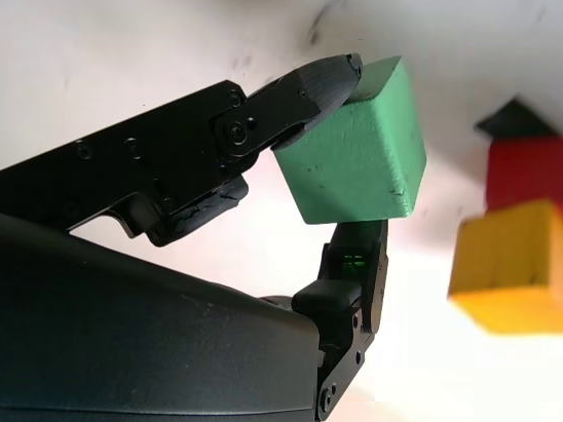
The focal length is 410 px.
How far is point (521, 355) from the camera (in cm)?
43.1
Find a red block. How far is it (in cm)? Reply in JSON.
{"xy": [533, 168], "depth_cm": 21.2}
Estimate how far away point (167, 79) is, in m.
0.29
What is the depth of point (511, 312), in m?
0.19
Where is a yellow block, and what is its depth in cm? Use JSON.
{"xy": [519, 276], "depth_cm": 17.7}
